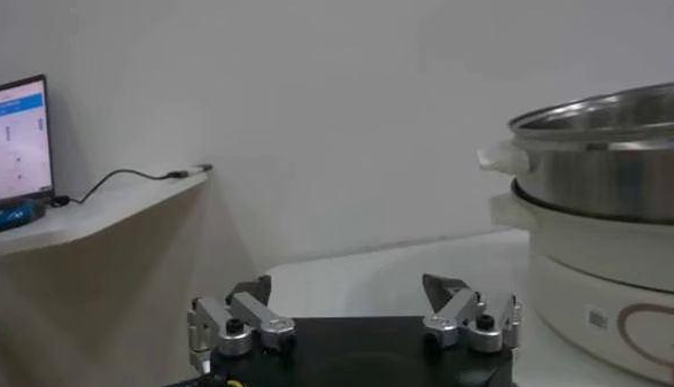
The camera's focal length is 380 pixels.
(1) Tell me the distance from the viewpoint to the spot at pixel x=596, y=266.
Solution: approx. 0.323 m
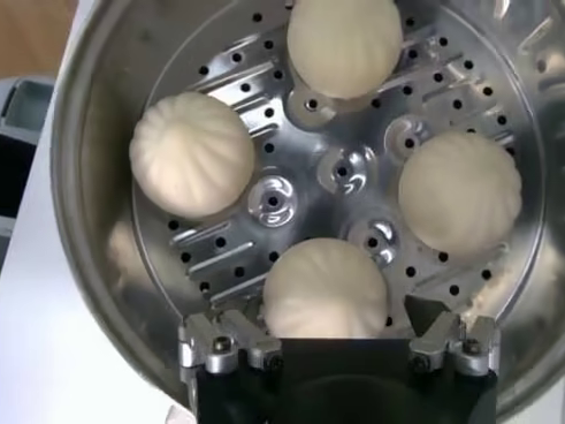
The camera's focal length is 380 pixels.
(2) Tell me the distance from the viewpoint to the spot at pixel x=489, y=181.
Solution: approx. 0.203 m
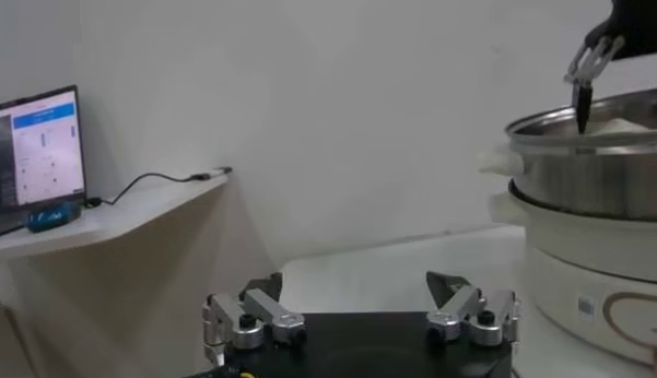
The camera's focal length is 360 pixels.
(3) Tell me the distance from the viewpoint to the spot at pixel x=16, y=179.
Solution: approx. 0.791 m
